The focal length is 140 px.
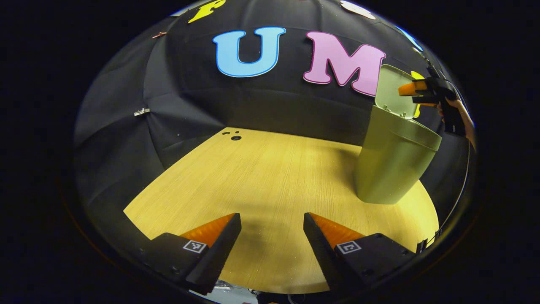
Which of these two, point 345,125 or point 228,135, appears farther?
point 228,135

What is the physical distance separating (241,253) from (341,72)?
2.371ft

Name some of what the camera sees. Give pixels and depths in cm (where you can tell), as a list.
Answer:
- black booth wall [126, 126]
- wooden table [261, 177]: 42.1 cm

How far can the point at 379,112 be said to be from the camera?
0.24 meters

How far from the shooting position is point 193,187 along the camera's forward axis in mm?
361

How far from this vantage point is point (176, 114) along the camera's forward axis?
0.62 metres

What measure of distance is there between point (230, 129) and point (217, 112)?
0.14 metres

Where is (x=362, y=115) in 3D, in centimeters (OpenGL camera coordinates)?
(40.8, 20.0, -47.2)

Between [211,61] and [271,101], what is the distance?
387mm

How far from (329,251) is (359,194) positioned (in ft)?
1.14

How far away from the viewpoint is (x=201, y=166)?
0.45m

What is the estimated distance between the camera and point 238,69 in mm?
468

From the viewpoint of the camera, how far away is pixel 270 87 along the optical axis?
518 millimetres

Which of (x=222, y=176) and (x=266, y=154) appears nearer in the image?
(x=222, y=176)

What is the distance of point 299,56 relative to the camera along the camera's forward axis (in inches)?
15.43

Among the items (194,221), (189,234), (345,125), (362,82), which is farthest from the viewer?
(345,125)

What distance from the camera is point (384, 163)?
0.22 metres

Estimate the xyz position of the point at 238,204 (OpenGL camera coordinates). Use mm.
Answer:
(-81, -146, -323)
